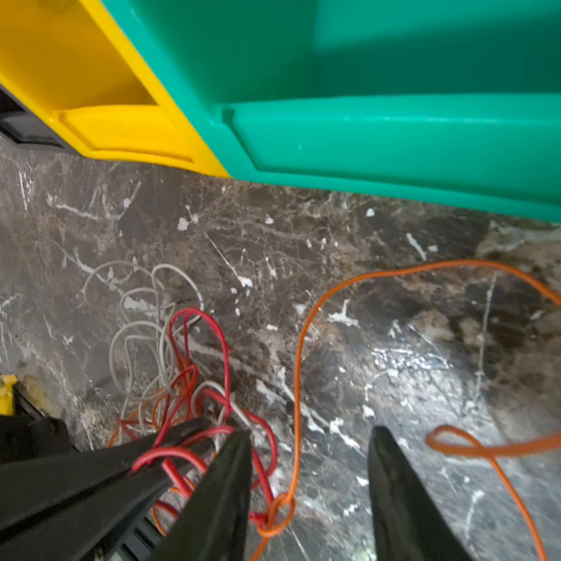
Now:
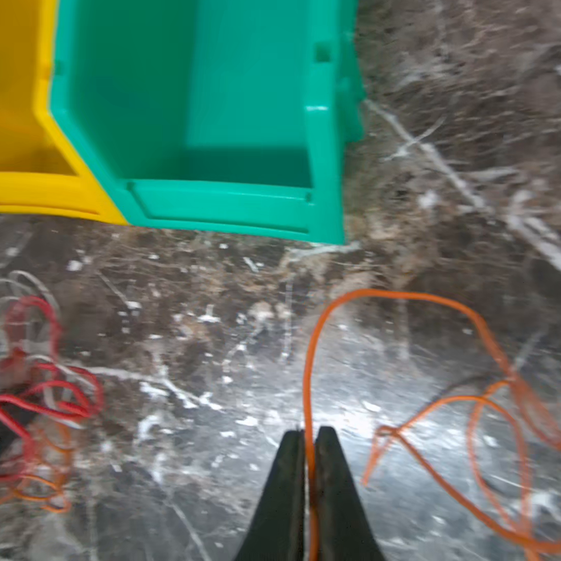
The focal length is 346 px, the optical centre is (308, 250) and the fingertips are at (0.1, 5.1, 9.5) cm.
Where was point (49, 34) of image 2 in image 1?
out of view
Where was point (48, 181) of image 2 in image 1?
[134, 116]
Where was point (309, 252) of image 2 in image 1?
[541, 236]
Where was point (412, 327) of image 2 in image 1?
out of view
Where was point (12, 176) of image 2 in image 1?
[99, 111]
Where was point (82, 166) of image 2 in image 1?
[155, 85]
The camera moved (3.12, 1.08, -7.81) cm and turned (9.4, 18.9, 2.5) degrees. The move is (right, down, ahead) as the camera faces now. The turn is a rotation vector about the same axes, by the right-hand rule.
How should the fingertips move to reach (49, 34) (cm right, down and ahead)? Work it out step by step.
In image 1: out of view, so can't triangulate
Depth by eye ≈ 14.6 cm
Right of the camera ≈ -11.0 cm
Down from the camera ≈ -8.5 cm
Offset = (right, down, depth) - fingertips = (-11.0, -8.5, 14.6) - (0.1, 5.1, 9.5) = (-11.1, -13.6, 5.1) cm
Between the fingers? no
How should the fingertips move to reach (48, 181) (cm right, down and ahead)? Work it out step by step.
In image 1: (134, 116)
Lens distortion: small
With the camera's turn undone = (134, 116) rotated by (-9.4, -18.9, -2.5) degrees = (-35, 164)
Shift in x = -35 - 48 = -83 px
Pixels from centre = -35 - 308 = -343 px
Depth = (focal length * move right - pixels from centre * move ahead) / shift = (346 * 3.12 - (-343) * (-7.81)) / (-83) = (1079.52 - 2678.83) / (-83) = -1599.31 / (-83) = 19.3 cm
Right of the camera ≈ -14.6 cm
Down from the camera ≈ -3.6 cm
Offset = (right, down, depth) - fingertips = (-14.6, -3.6, 19.3) - (0.1, 5.1, 9.5) = (-14.7, -8.7, 9.8) cm
Between the fingers? no
